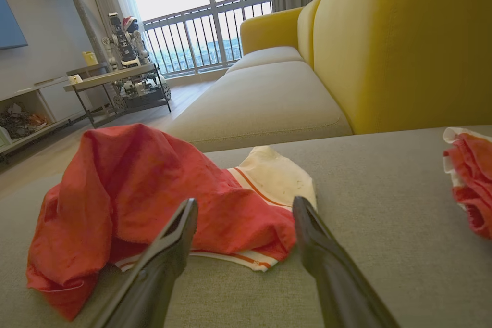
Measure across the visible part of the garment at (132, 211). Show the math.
Actual size ≈ 27.8 cm
Edges: (34, 236), (301, 169)
Apparent size = √((301 − 34)² + (236 − 169)²) = 275 px
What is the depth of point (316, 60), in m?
1.110
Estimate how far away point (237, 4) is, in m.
2.797
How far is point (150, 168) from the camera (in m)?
0.207
